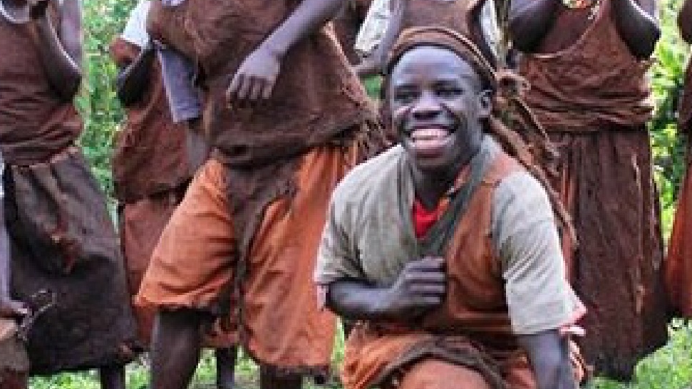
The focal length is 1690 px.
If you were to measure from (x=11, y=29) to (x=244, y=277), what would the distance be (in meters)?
1.80

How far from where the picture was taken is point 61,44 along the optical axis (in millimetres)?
5828

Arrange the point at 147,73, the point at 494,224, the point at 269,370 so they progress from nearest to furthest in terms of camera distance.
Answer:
1. the point at 494,224
2. the point at 269,370
3. the point at 147,73

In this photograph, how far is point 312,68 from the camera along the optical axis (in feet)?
14.4

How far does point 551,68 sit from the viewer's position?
19.4 feet

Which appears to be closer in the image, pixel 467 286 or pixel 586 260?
pixel 467 286

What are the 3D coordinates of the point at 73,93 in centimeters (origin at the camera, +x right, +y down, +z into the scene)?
(-96, -35, 587)

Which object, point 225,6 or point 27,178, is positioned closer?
point 225,6

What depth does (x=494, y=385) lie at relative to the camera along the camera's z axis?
3.62 metres

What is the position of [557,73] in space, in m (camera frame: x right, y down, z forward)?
(0.74, -0.42, 5.91)

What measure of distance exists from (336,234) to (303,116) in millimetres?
642

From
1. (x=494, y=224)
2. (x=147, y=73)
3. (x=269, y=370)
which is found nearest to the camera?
(x=494, y=224)

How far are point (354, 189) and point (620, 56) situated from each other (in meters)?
2.31

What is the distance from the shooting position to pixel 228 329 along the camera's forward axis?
5293 mm

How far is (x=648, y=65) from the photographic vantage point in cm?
601

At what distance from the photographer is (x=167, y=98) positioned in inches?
219

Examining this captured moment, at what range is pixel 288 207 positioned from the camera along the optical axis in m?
4.34

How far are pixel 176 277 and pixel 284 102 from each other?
534 mm

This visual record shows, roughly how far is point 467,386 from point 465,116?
57cm

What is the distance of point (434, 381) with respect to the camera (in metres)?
3.58

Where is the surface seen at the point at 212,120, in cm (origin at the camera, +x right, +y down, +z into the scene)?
(-35, -20, 446)

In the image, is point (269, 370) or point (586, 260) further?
point (586, 260)

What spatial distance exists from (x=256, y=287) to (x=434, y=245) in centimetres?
84
